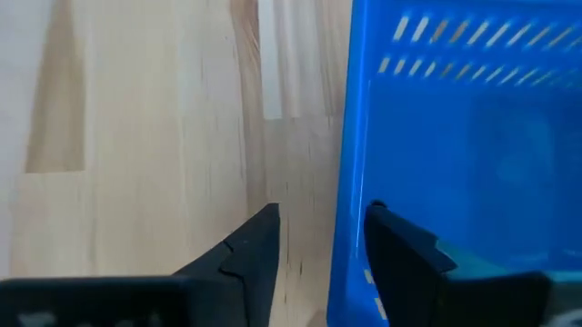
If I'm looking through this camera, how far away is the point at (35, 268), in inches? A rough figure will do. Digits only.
6

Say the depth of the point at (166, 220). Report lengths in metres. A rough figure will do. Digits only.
0.14

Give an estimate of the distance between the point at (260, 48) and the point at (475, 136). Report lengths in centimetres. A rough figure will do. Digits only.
11

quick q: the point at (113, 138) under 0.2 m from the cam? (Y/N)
Y

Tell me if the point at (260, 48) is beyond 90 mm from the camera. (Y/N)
Y

